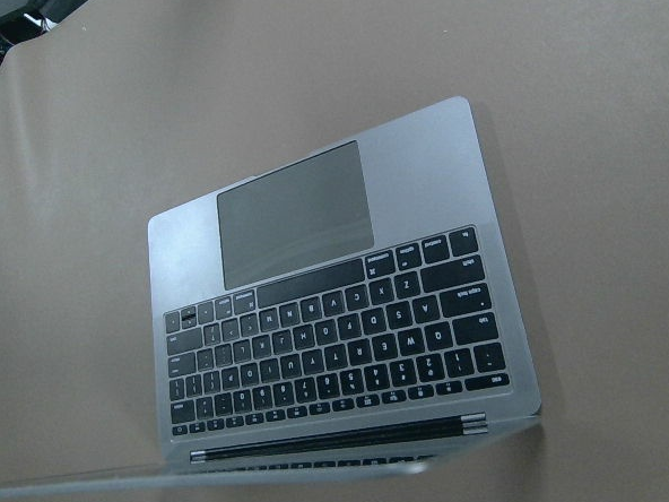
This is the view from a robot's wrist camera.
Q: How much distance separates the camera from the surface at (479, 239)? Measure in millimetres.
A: roughly 333 millimetres
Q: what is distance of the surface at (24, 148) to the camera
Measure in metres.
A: roughly 0.627 metres
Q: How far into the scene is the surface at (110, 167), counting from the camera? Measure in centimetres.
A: roughly 54.2 centimetres
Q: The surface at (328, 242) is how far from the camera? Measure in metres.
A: roughly 0.387 metres
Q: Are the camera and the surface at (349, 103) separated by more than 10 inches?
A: yes
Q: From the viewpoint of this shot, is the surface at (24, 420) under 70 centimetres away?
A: yes
